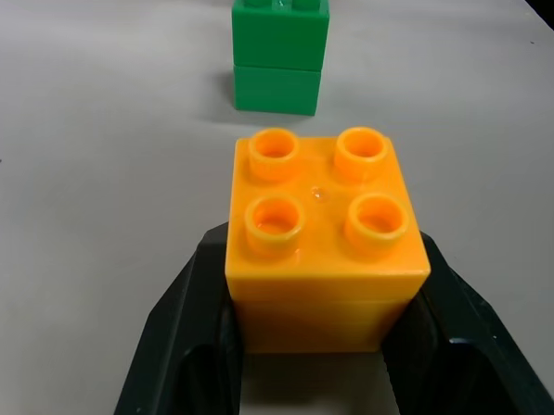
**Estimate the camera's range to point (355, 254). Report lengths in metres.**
about 0.063m

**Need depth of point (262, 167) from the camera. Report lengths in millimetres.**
about 70mm

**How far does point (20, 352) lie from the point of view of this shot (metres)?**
about 0.085m

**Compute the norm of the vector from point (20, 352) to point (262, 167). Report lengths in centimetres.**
about 7.3cm

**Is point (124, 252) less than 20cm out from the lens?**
yes

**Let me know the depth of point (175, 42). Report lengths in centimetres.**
about 17.5cm

